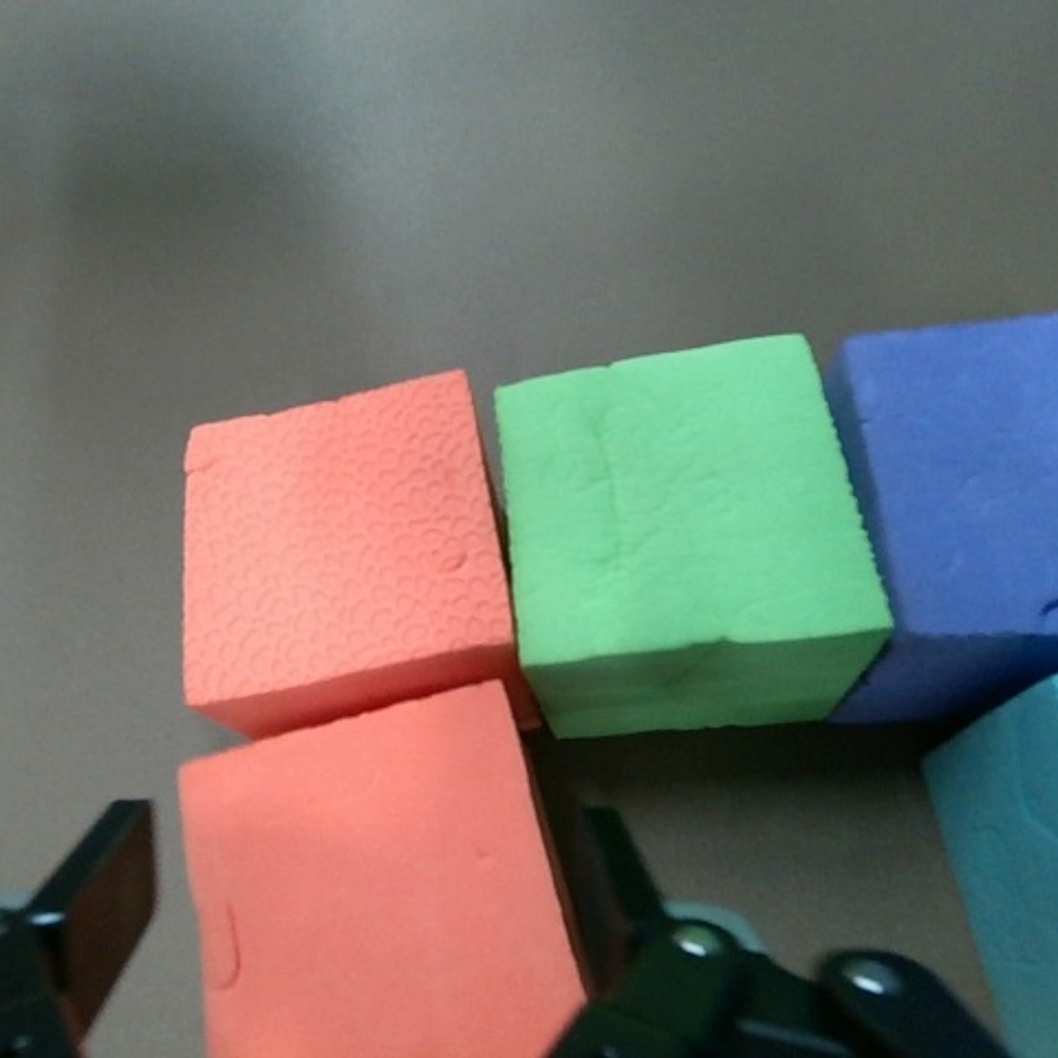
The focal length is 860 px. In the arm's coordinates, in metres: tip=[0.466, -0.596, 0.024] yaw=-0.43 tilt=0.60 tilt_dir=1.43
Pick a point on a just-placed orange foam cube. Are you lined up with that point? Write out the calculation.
Just-placed orange foam cube: at (369, 902)
Spot straight below the gripper: (365, 861)
Offset right in the picture: about 0.009 m
Offset up in the picture: about -0.010 m
Picture right, in the arm's axes = (cos(yaw), sin(yaw)) = (cos(-0.43), sin(-0.43)) = (0.909, -0.417)
Picture up, in the arm's axes = (-sin(yaw), cos(yaw)) = (0.417, 0.909)
Move = offset right * picture right + offset up * picture up = 0.009 * (0.909, -0.417) + (-0.010) * (0.417, 0.909) = (0.004, -0.013) m
Target = tip + move = (0.466, -0.596) + (0.004, -0.013) = (0.470, -0.609) m
Length of the move = sqrt(0.004^2 + (-0.013)^2) = 0.014 m
Lined up (within 0.02 m)? 0.014 < 0.02, so yes
